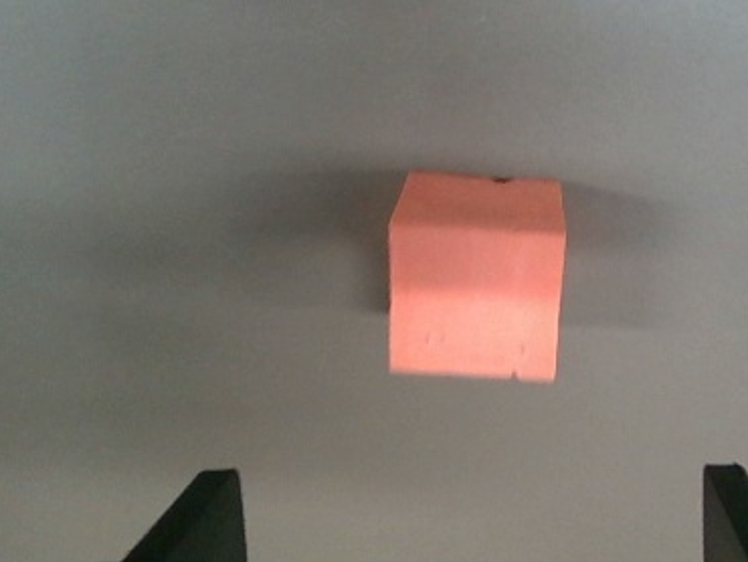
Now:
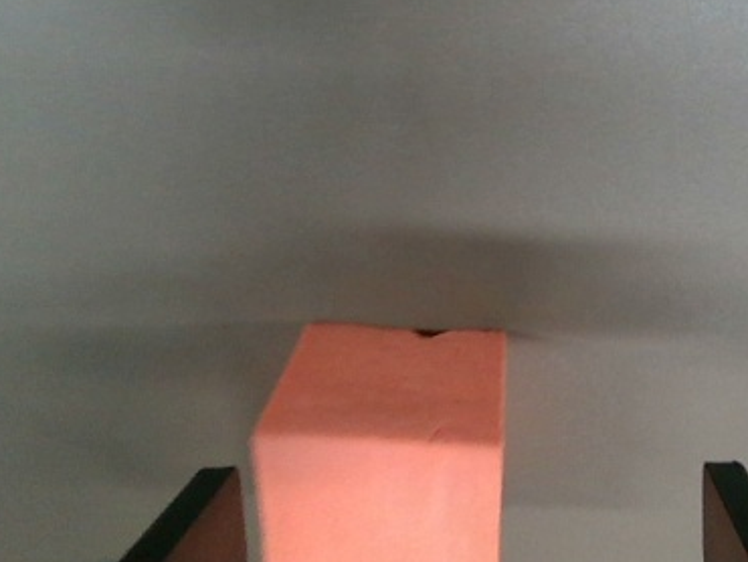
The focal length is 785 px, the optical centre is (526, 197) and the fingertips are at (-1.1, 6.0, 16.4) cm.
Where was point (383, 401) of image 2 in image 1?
[476, 211]
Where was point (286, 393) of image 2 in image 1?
[405, 205]
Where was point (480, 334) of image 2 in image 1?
[540, 182]
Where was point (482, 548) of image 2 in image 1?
[548, 315]
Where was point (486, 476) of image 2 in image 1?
[552, 258]
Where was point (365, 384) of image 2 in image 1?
[461, 203]
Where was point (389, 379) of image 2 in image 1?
[478, 201]
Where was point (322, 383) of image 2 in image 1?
[430, 201]
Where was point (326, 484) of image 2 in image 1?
[438, 261]
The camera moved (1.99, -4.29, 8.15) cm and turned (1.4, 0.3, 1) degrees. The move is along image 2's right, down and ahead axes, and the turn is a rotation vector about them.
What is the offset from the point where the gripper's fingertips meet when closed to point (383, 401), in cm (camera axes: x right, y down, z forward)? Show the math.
In image 1: (476, 211)
Lens distortion: small
Corrected for the turn = (476, 211) rotated by (-1.4, -0.3, -1) degrees = (472, 231)
Parallax in y = 231 - 401 = -170 px
Pixels from centre = 231 - 197 = 34 px
Depth = (focal length * move down - pixels from centre * move ahead) / parallax = (785 * (-4.29) - 34 * 8.15) / (-170) = (-3367.65 - 277.1) / (-170) = -3644.75 / (-170) = 21.4 cm
Right of the camera = (x - centre x) * depth / focal length = (383 - 526) * 21.4 / 785 = -3.9 cm
Down from the camera = (y - centre y) * depth / focal length = (401 - 197) * 21.4 / 785 = 5.6 cm
Offset = (right, down, depth) - fingertips = (-3.9, 5.6, 21.4) - (-1.1, 6.0, 16.4) = (-2.8, -0.4, 5.0) cm
Would the fingertips close on that exact spot? no
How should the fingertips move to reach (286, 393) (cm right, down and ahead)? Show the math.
In image 1: (405, 205)
Lens distortion: small
Corrected for the turn = (405, 205) rotated by (-1.4, -0.3, -1) degrees = (401, 226)
Parallax in y = 226 - 393 = -167 px
Pixels from centre = 226 - 197 = 29 px
Depth = (focal length * move down - pixels from centre * move ahead) / parallax = (785 * (-4.29) - 29 * 8.15) / (-167) = (-3367.65 - 236.35) / (-167) = -3604 / (-167) = 21.6 cm
Right of the camera = (x - centre x) * depth / focal length = (286 - 526) * 21.6 / 785 = -6.6 cm
Down from the camera = (y - centre y) * depth / focal length = (393 - 197) * 21.6 / 785 = 5.4 cm
Offset = (right, down, depth) - fingertips = (-6.6, 5.4, 21.6) - (-1.1, 6.0, 16.4) = (-5.5, -0.6, 5.2) cm
Would the fingertips close on that exact spot? no
